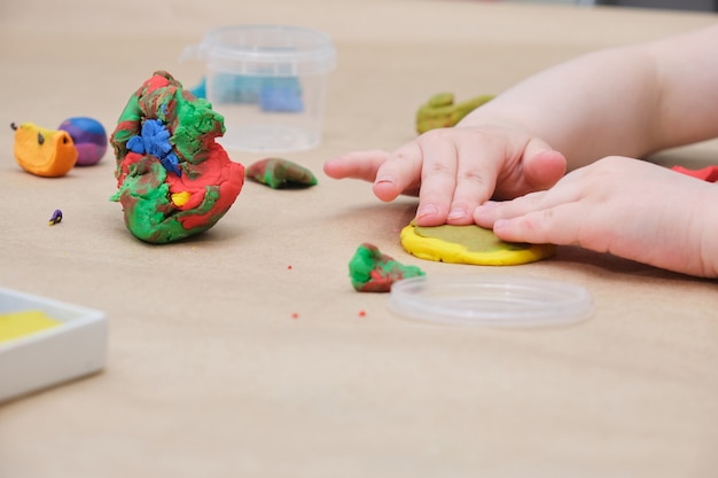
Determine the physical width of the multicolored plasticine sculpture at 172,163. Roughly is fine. It measures about 58 millimeters.
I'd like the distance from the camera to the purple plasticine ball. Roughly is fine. 859 millimeters from the camera.
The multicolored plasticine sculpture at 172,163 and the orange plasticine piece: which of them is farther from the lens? The orange plasticine piece.
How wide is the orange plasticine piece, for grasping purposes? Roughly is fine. 35 millimeters, roughly.
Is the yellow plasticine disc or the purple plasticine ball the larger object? The yellow plasticine disc is physically larger.
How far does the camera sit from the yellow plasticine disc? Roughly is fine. It's 708 millimeters away.
